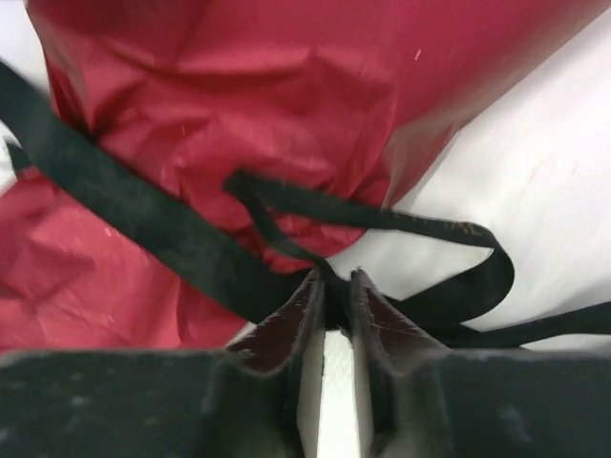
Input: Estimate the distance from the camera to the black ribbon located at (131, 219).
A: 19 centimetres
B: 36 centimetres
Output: A
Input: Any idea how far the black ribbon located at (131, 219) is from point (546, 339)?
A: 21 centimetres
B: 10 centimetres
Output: A
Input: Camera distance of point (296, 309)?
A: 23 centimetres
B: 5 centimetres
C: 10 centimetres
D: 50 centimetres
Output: C
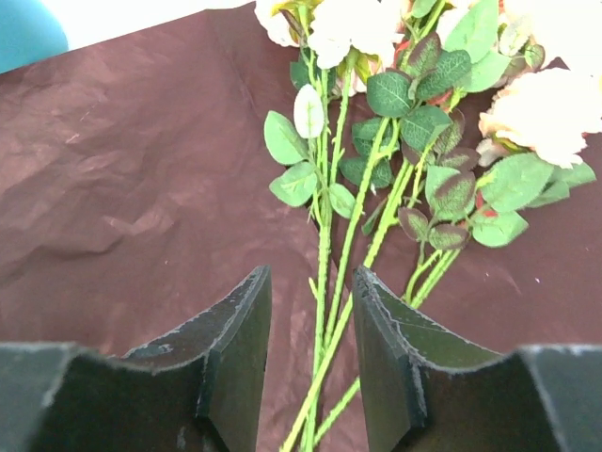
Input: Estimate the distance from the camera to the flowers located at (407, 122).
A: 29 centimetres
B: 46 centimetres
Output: A
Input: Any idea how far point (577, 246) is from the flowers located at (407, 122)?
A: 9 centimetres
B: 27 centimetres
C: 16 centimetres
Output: C
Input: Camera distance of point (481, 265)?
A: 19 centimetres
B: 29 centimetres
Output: B
